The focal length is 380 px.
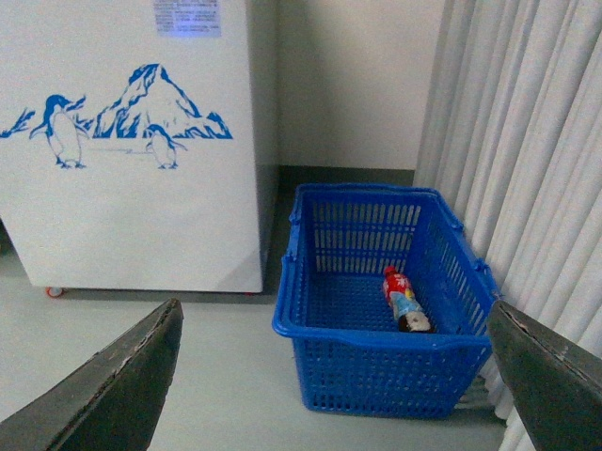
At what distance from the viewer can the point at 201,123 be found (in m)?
0.64

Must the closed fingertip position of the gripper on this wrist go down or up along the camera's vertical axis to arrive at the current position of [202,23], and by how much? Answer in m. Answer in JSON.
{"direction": "up", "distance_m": 0.335}

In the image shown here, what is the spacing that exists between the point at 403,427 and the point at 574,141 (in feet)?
1.69

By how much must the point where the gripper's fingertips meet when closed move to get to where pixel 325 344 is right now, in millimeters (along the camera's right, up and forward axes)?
(28, -147, 453)

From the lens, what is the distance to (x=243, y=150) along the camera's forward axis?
2.206 feet

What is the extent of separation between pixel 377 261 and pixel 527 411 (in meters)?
0.85

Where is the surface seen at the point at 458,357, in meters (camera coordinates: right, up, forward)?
(0.227, -0.184, 0.537)

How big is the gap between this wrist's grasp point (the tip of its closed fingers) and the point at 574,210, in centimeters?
44.8

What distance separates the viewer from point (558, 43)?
44.6 cm

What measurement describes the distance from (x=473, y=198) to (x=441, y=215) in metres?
0.08

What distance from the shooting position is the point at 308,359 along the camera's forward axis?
578 millimetres

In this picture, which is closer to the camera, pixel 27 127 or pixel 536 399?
pixel 536 399

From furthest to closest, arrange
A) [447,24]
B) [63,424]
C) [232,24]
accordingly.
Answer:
1. [447,24]
2. [232,24]
3. [63,424]

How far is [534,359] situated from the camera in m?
0.08

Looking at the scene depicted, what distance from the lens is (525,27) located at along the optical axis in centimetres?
49.7

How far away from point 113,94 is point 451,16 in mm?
670

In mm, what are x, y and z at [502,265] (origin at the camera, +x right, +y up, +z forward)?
(321, -56, 593)

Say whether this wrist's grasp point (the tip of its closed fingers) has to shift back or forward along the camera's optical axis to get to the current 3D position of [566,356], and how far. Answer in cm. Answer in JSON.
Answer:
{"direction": "back", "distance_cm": 2.4}

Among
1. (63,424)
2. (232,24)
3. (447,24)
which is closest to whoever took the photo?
(63,424)

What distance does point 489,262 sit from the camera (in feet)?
2.06

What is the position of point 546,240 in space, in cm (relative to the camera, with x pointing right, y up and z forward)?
(31.6, -1.3, 47.7)

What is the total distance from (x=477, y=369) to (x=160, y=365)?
0.57 meters

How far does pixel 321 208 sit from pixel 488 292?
411 mm

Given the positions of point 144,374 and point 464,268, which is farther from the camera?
point 464,268

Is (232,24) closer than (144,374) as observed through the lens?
No

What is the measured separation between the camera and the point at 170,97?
616 millimetres

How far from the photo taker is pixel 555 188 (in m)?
0.46
